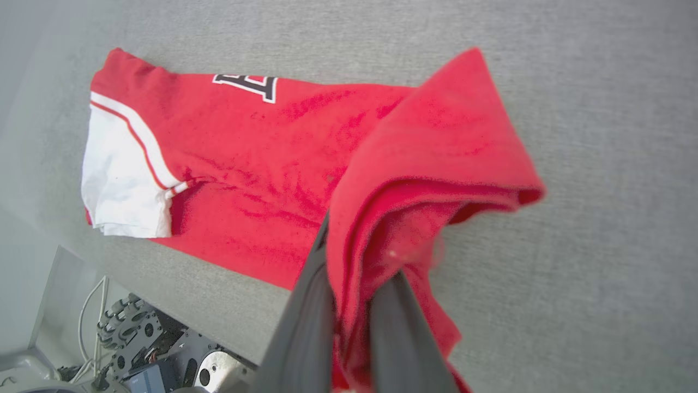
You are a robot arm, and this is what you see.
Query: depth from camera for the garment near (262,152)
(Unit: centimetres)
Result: That's 18.9 cm.
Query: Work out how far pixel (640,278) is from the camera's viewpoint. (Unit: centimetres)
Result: I'd estimate 12.0 cm.
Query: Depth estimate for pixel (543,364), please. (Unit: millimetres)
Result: Pixel (543,364) sits about 131 mm away.
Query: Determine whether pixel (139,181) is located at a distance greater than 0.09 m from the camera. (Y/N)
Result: Y
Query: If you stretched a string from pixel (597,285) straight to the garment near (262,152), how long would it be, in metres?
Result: Best guess: 0.209 m.
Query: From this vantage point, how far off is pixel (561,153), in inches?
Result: 5.4 in or so.
